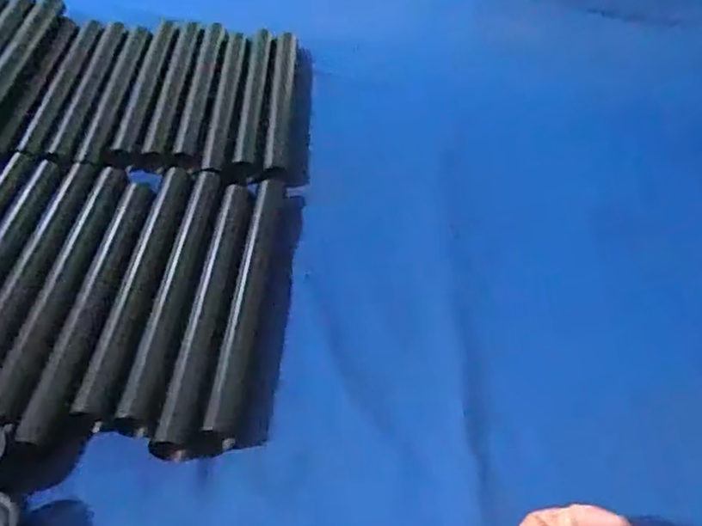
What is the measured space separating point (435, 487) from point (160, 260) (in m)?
0.24

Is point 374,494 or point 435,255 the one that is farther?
point 435,255

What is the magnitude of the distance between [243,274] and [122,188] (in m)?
0.14

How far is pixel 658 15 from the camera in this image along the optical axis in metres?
0.75

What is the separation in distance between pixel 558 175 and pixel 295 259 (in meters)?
0.27

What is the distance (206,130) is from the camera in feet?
1.88

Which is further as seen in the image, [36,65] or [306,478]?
[36,65]

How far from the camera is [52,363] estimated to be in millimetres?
400

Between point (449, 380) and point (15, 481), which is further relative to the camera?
point (449, 380)

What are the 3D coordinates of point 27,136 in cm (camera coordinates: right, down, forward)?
(-27.3, -10.7, 55.3)

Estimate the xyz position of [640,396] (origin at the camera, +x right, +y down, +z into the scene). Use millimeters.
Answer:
(198, 91, 447)

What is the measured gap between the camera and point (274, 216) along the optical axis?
20.10 inches

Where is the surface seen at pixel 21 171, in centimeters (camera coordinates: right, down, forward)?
(-26.4, -7.3, 52.3)

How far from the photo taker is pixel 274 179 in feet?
1.76

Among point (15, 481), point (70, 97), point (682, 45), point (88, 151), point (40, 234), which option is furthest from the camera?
point (682, 45)

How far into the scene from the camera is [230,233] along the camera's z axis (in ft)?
1.61

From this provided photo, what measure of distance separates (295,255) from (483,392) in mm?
170

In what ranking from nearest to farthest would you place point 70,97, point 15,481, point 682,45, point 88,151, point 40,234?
1. point 15,481
2. point 40,234
3. point 88,151
4. point 70,97
5. point 682,45

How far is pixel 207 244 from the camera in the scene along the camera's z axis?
48.3 centimetres

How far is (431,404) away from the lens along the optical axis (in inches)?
16.23

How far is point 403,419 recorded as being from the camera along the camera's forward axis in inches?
15.86

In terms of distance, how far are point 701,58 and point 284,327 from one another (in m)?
0.55

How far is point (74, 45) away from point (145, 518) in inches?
19.63
